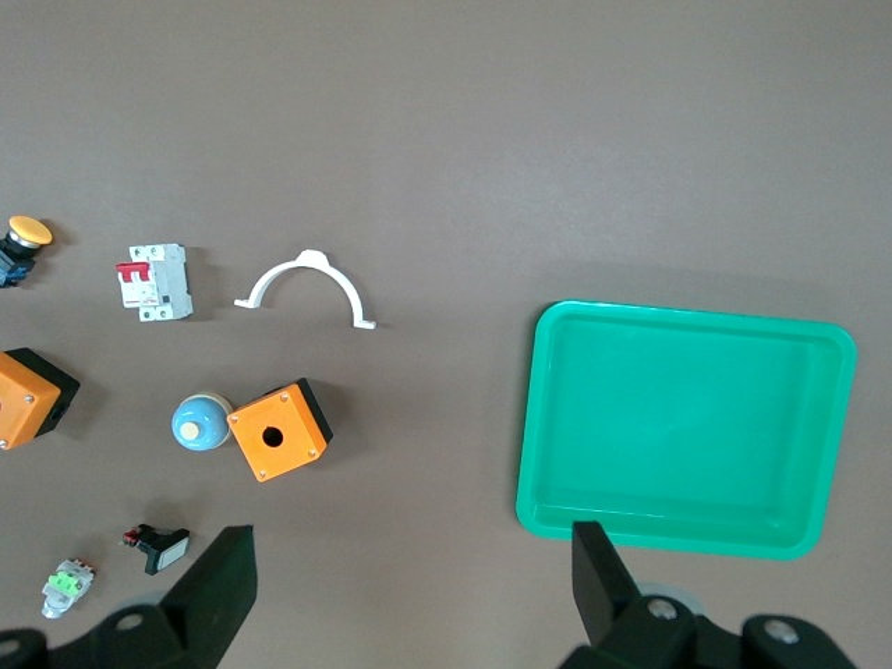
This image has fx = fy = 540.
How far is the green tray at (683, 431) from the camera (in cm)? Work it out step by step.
True size ≈ 32.6 cm
Edge pixels: (527, 415), (838, 444)
Apparent size = √((838 - 527)² + (444 - 415)²) = 312 px
Depth = focal length · true size / apparent size = 540 · 32.6 / 312 = 56.4 cm
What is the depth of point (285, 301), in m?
0.589
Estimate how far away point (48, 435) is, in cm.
62.3
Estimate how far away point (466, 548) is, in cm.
62.8
